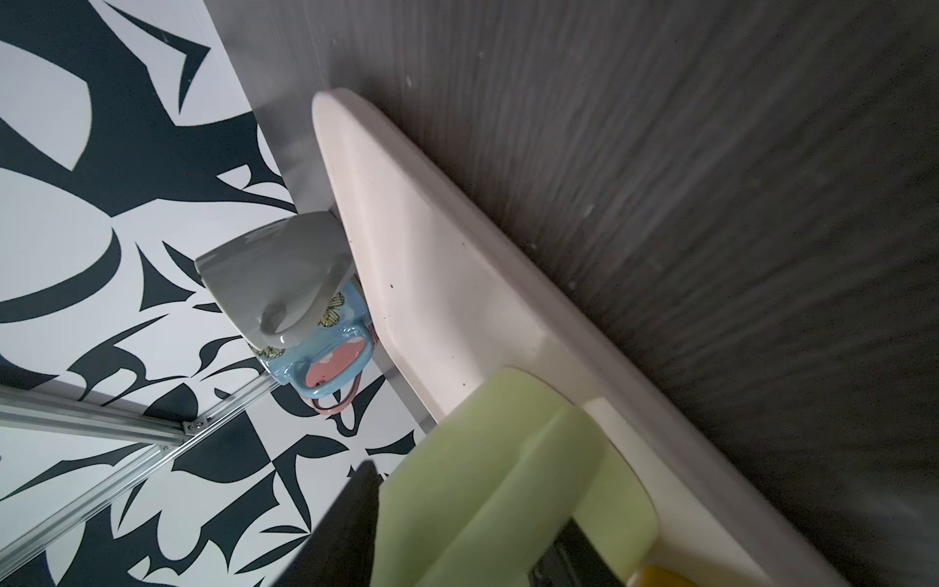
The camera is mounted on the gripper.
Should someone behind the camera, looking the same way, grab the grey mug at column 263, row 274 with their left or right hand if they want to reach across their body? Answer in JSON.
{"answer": "right"}
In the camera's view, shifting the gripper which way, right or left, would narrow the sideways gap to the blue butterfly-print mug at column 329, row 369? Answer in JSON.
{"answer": "left"}
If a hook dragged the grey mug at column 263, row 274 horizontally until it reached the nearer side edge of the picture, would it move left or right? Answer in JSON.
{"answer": "left"}
